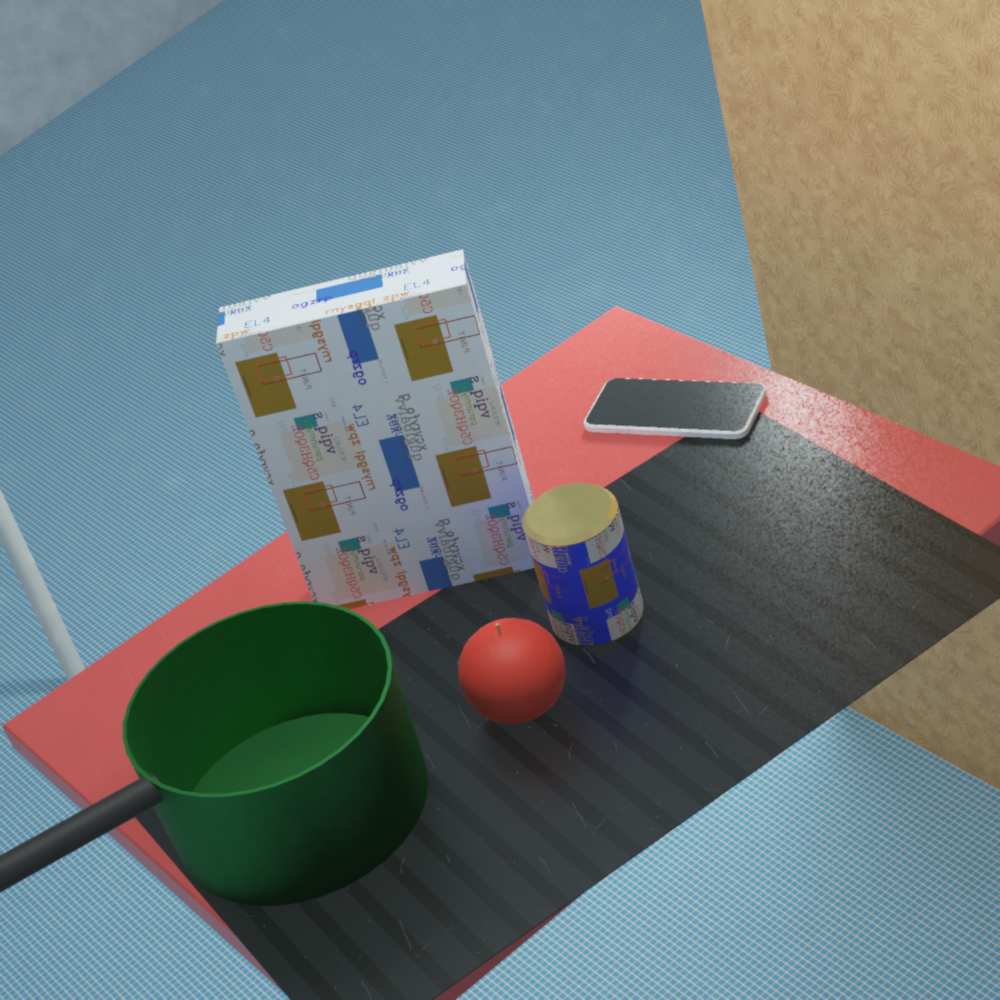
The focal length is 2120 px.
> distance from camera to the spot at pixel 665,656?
1.62 metres
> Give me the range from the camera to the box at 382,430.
1.65 metres
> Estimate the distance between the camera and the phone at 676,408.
1.85 metres
